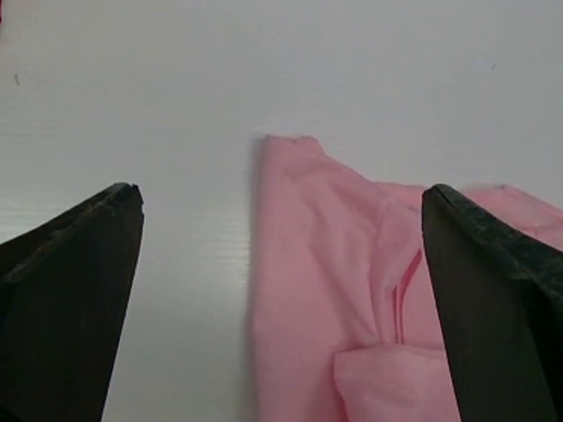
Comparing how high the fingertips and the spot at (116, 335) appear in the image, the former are higher.
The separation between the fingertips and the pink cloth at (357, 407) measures 28.0 cm.
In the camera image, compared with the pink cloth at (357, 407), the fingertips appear higher.
